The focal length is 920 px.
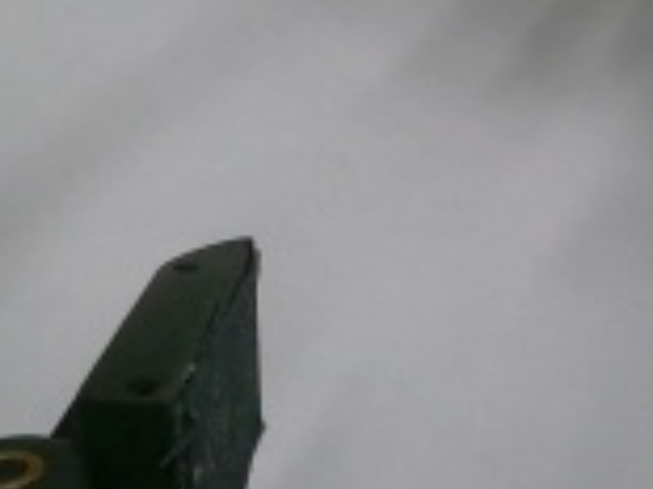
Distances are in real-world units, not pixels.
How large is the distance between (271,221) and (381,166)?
0.109ft

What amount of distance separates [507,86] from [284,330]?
102 mm

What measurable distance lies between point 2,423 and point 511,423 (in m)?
0.100

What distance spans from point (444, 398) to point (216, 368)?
0.361ft

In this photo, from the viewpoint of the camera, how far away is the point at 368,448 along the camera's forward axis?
17.8cm

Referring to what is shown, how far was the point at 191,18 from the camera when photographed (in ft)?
0.738

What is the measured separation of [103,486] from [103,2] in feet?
0.550

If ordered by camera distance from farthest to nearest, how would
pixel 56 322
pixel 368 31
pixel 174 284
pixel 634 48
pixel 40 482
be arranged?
pixel 634 48 → pixel 368 31 → pixel 56 322 → pixel 174 284 → pixel 40 482

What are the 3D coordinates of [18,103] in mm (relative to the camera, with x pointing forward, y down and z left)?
(198, -29, 64)

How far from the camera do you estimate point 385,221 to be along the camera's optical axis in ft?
0.687

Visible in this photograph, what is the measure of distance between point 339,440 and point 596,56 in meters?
0.147

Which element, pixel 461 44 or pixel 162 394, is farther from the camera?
pixel 461 44

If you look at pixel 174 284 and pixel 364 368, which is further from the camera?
pixel 364 368

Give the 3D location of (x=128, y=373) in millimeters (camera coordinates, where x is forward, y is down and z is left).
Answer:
(78, 11, 17)

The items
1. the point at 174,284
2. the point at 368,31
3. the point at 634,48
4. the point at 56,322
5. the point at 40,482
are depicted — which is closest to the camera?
the point at 40,482

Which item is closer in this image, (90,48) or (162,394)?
(162,394)

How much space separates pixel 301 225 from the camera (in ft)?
0.663

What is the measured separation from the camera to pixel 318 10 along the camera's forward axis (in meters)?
0.240

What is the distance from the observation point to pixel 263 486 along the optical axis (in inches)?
6.60

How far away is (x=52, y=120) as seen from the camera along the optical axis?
0.651ft

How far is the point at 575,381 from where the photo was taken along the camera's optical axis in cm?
20.1

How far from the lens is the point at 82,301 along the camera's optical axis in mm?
177

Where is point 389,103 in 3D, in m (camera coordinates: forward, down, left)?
(0.230, -0.035, -0.016)
